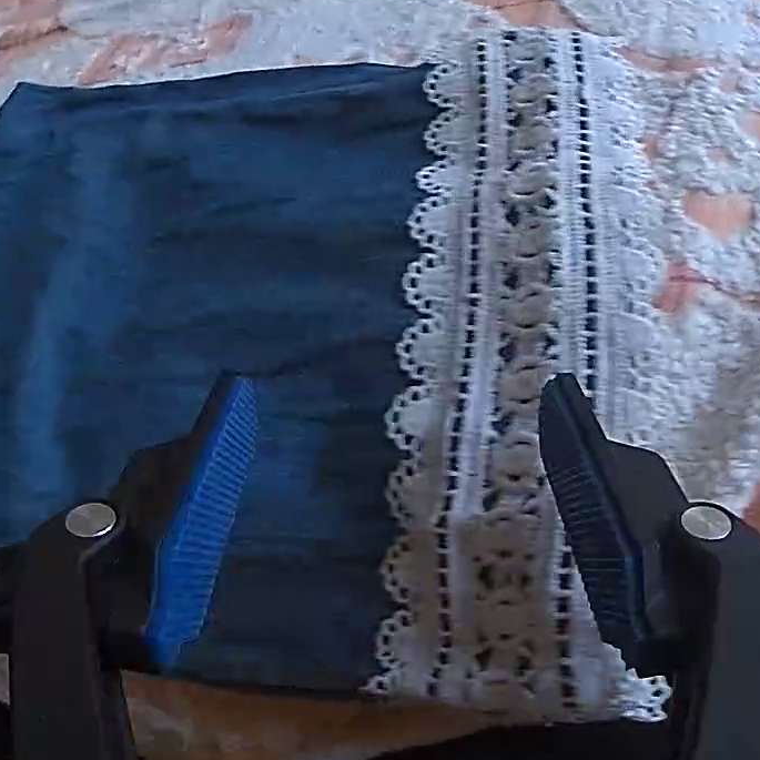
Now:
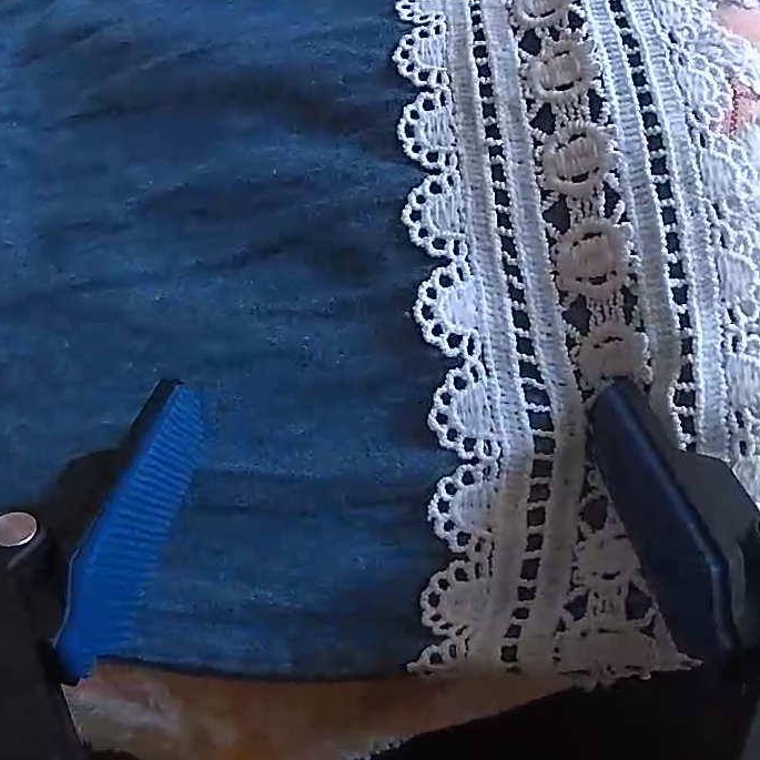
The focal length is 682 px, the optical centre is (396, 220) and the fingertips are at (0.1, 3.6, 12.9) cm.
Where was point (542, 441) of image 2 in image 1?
[456, 519]
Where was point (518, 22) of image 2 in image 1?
[506, 198]
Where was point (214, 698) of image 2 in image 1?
[222, 711]
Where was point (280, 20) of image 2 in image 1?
[323, 172]
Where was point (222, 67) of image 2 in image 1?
[271, 209]
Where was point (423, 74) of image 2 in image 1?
[428, 238]
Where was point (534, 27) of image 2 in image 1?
[517, 203]
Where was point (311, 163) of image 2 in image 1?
[332, 301]
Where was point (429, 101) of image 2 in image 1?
[431, 260]
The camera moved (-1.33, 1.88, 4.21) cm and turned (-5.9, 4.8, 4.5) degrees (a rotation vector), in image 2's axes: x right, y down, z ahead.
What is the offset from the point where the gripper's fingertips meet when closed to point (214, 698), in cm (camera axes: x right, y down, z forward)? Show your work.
In image 1: (222, 711)
Lens distortion: too large to triangulate
Depth ~ 13.4 cm
Right of the camera ~ -4.5 cm
Down from the camera ~ 11.9 cm
Offset = (right, down, depth) - fingertips = (-4.5, 11.9, 13.4) - (0.1, 3.6, 12.9) = (-4.6, 8.3, 0.5) cm
Is that point where the fingertips would close? no
